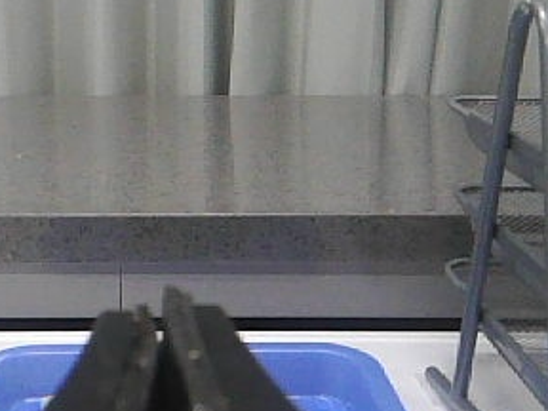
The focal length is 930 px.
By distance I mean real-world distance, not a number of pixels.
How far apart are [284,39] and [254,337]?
67.9 cm

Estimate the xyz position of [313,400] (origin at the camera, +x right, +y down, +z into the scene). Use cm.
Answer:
(2.5, 12.9, 63.7)

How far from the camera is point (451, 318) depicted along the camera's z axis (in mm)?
775

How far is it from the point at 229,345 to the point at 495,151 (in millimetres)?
456

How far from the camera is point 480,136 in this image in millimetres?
598

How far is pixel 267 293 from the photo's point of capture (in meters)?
0.76

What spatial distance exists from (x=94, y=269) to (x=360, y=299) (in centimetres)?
21.4

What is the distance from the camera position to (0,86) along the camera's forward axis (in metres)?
1.28

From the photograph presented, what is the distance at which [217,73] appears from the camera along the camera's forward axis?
1.32 metres

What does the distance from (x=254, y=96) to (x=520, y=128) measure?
2.635 feet

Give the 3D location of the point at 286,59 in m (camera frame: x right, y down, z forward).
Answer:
(0.018, -0.208, 1.334)

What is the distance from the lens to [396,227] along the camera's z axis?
29.26 inches

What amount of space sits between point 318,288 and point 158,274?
12.8 cm

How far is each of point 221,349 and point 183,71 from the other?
4.011ft

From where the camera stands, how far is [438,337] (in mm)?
754

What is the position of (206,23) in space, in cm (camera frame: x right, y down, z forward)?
(-9.2, -25.1, 127.8)

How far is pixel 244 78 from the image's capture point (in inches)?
51.75

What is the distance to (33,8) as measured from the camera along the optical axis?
1.28 metres
